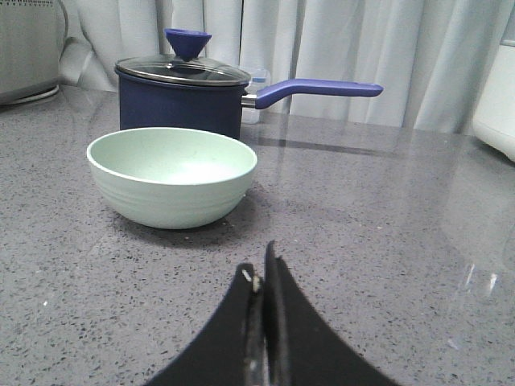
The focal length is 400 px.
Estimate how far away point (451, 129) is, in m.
0.750
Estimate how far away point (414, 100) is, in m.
0.743
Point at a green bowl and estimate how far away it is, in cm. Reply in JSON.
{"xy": [172, 175], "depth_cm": 38.3}
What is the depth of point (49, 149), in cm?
45.2
